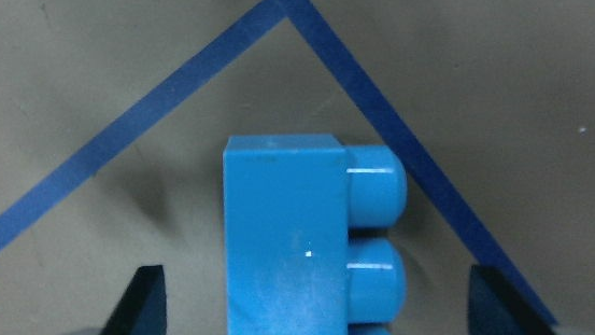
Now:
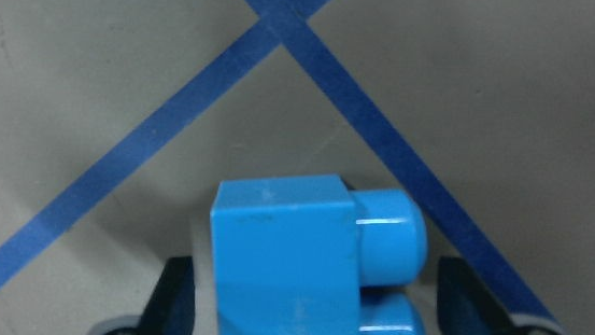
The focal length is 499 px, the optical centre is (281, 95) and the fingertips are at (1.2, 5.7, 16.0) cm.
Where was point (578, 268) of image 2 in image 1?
[539, 226]
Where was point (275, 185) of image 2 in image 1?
[278, 138]
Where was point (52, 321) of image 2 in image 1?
[75, 258]
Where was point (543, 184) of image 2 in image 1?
[511, 150]
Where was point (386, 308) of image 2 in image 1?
[371, 249]
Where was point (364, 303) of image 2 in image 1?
[351, 243]
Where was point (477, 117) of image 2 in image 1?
[454, 89]
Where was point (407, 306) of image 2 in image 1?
[389, 248]
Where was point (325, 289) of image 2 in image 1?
[318, 225]
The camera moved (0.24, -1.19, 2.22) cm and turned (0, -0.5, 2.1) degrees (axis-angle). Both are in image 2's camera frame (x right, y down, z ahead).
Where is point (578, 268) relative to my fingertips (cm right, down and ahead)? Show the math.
Match in image 1: (539, 226)
Lens distortion: small
Without the rotation = (539, 226) rotated by (0, 0.5, -2.1) degrees = (549, 217)
Disparity in y = 217 - 268 = -51 px
Pixels from centre = 217 - 95 = 122 px
Depth = (focal length * move down - pixels from centre * move ahead) / disparity = (499 * (-1.19) - 122 * 2.22) / (-51) = (-593.81 - 270.84) / (-51) = -864.65 / (-51) = 17.0 cm
Right of the camera = (x - centre x) * depth / focal length = (578 - 281) * 17.0 / 499 = 10.1 cm
Down from the camera = (y - centre y) * depth / focal length = (268 - 95) * 17.0 / 499 = 5.9 cm
Offset = (right, down, depth) - fingertips = (10.1, 5.9, 17.0) - (1.2, 5.7, 16.0) = (8.9, 0.2, 1.0) cm
Between the fingers? no
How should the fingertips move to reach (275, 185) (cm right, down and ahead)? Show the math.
Match in image 1: (278, 138)
Lens distortion: small
Without the rotation = (278, 138) rotated by (0, 0.5, -2.1) degrees = (284, 138)
Disparity in y = 138 - 185 = -47 px
Pixels from centre = 138 - 95 = 43 px
Depth = (focal length * move down - pixels from centre * move ahead) / disparity = (499 * (-1.19) - 43 * 2.22) / (-47) = (-593.81 - 95.46) / (-47) = -689.27 / (-47) = 14.7 cm
Right of the camera = (x - centre x) * depth / focal length = (275 - 281) * 14.7 / 499 = -0.2 cm
Down from the camera = (y - centre y) * depth / focal length = (185 - 95) * 14.7 / 499 = 2.7 cm
Offset = (right, down, depth) - fingertips = (-0.2, 2.7, 14.7) - (1.2, 5.7, 16.0) = (-1.4, -3.0, -1.3) cm
Between the fingers? no
